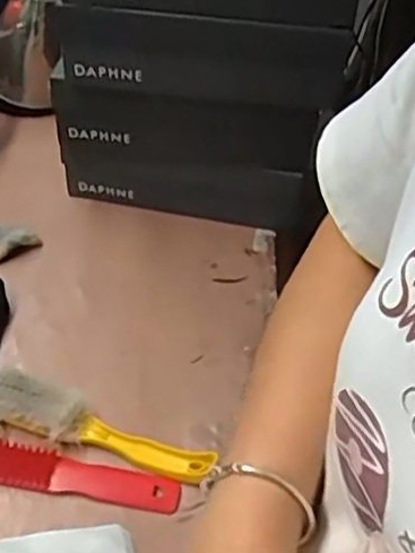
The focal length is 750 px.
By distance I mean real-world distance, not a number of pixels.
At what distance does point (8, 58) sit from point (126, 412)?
58.9 centimetres

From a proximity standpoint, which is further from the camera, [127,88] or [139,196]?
[139,196]

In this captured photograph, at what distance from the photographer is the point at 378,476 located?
28.4cm

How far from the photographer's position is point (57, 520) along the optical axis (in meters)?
0.657

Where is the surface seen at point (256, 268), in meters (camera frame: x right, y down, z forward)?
(0.056, -0.010, 0.868)

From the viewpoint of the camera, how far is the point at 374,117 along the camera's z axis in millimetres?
364

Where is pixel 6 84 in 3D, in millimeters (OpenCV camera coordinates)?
(-295, -281, 1072)

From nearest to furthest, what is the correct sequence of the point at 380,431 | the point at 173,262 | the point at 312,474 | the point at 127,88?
the point at 380,431, the point at 312,474, the point at 127,88, the point at 173,262

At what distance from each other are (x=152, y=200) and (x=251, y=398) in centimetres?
55.2

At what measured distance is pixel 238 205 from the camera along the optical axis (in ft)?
2.931

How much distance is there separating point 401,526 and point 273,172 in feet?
2.001

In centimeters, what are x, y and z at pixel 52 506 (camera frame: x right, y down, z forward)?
(-13.3, 19.6, 66.2)

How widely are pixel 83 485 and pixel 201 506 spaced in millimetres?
105

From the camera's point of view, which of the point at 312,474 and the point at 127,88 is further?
the point at 127,88

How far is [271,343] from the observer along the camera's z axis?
1.349 feet

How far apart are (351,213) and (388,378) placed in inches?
5.15

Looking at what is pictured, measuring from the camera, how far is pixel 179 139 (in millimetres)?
833

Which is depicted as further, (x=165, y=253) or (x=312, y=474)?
(x=165, y=253)

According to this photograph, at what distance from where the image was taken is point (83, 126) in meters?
0.841

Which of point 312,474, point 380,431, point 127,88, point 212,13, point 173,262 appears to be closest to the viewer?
point 380,431

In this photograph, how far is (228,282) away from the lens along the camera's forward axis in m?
0.856

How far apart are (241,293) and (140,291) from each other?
11.4 centimetres

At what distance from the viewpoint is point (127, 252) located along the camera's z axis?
0.888 m
